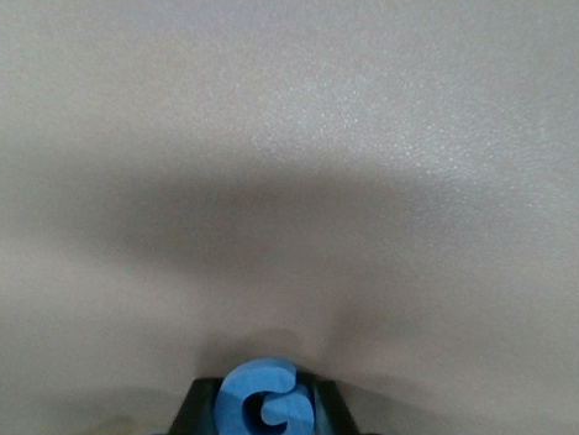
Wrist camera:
- measured distance the surface at (43,125) to the chunky blue foam letter at (263,410) (inches): 4.3
